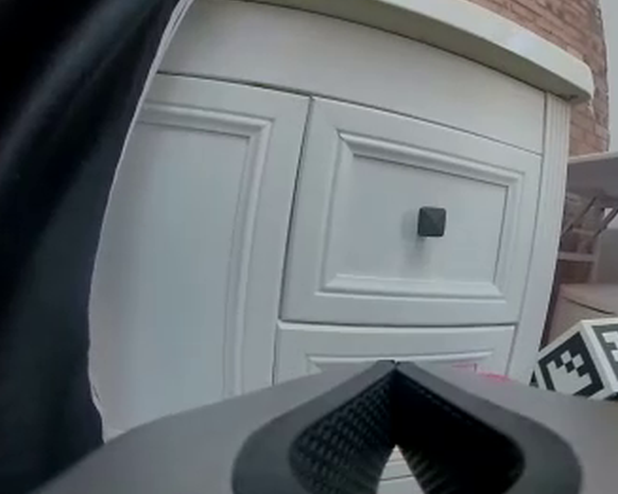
**Question:** Is the surface at <617, 19> nearer to the camera than the cabinet @ <405, 241>, or the other way round?
(1) the cabinet @ <405, 241> (2) the surface at <617, 19>
**Answer:** (1) the cabinet @ <405, 241>

**Question:** I want to know how far the surface at <590, 309> is from the cabinet @ <405, 241>.
(1) 11 inches (2) 23 inches
**Answer:** (2) 23 inches

**Question:** 20 inches — is the surface at <450, 48> closer than that to the camera?
(1) No (2) Yes
**Answer:** (2) Yes

**Question:** is the surface at <142, 65> closer than 11 inches to the camera
(1) Yes (2) No
**Answer:** (1) Yes

**Question:** Roughly how far is the surface at <617, 19> from the surface at <450, 48> in the actual scene?
(1) 58 inches (2) 34 inches
**Answer:** (1) 58 inches

**Question:** How far away does the surface at <590, 309> sit from the point where this was shot?
(1) 28 inches (2) 18 inches
**Answer:** (2) 18 inches

**Question:** dist the surface at <142, 65> to the surface at <242, 46>?
(1) 5 inches (2) 8 inches
**Answer:** (1) 5 inches

